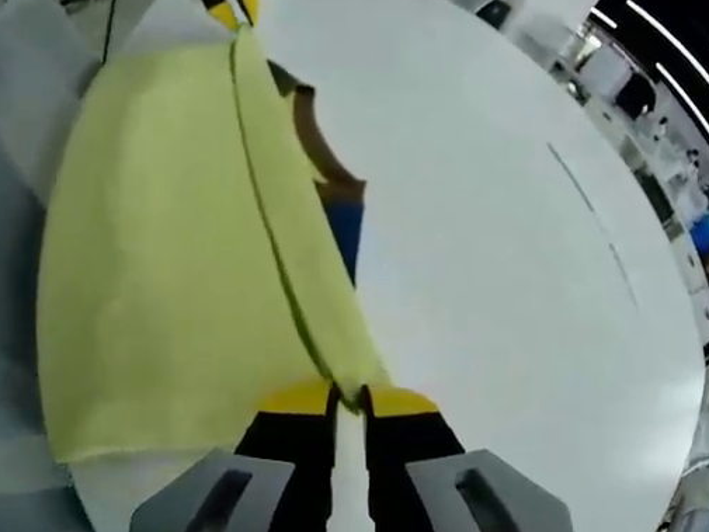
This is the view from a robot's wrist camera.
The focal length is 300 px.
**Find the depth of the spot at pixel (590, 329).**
0.211 metres

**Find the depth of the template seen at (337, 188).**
0.184 metres

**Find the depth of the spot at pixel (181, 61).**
0.200 metres

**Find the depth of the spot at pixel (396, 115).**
0.253 metres

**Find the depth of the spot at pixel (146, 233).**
0.126 metres

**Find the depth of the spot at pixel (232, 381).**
0.115 metres

